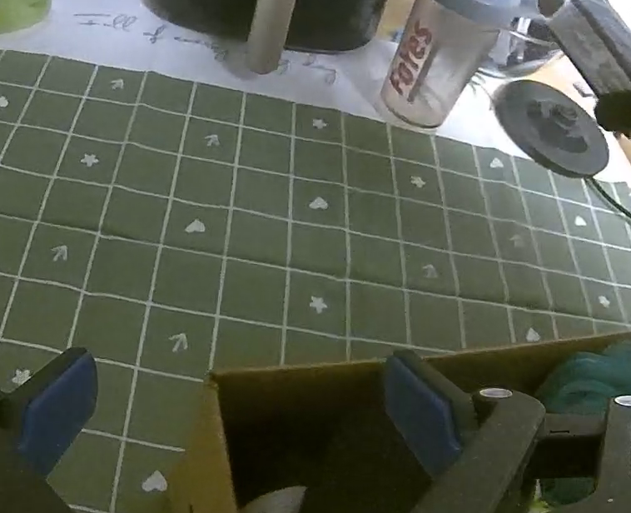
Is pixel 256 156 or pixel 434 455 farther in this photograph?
pixel 256 156

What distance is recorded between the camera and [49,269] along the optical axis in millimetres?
393

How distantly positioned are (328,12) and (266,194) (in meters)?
0.20

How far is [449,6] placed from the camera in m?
0.46

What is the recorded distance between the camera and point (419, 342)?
1.470ft

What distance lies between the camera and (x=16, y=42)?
0.51 metres

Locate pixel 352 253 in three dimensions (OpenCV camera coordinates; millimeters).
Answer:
(28, -2, 476)

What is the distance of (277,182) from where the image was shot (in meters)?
0.50

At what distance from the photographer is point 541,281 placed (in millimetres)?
519

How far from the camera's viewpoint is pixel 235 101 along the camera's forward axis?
0.54 m

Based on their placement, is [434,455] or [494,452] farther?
[434,455]

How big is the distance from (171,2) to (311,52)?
0.15 m

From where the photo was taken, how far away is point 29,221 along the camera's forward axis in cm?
40.9

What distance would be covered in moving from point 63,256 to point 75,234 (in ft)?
0.07

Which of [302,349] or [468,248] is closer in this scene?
[302,349]

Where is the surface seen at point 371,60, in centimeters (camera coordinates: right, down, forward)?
(6.2, -20.5, 63.1)

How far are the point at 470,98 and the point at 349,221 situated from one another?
0.25m

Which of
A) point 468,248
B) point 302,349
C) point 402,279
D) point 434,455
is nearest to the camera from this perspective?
point 434,455

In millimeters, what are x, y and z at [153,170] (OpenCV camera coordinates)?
(-125, -67, 467)

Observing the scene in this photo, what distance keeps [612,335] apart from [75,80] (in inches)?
18.19

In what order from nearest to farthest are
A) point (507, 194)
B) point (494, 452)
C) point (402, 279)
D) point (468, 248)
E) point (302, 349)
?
point (494, 452), point (302, 349), point (402, 279), point (468, 248), point (507, 194)

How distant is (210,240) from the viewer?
446 mm

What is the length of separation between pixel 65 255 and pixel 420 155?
0.33 meters
